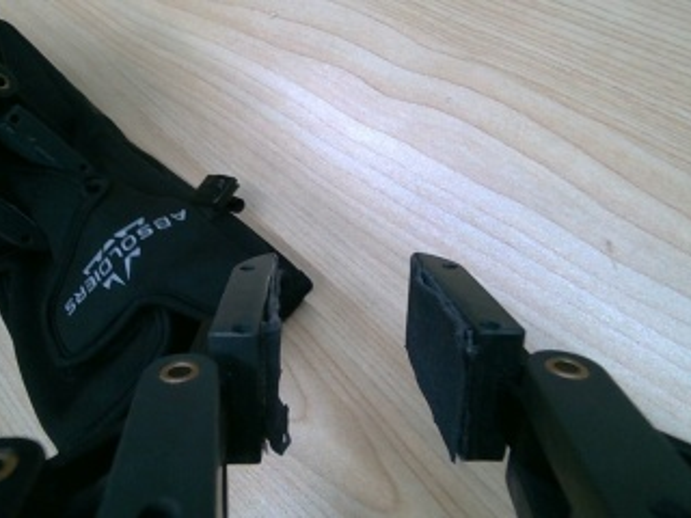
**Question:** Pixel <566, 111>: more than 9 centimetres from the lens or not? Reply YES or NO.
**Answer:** YES

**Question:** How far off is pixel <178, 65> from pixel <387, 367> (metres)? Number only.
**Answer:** 0.161

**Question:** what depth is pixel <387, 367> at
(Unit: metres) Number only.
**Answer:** 0.148

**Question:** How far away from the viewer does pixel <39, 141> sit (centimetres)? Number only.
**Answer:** 14.8

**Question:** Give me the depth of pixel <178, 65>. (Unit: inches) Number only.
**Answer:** 8.1

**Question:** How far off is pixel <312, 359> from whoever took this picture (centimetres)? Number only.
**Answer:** 15.2

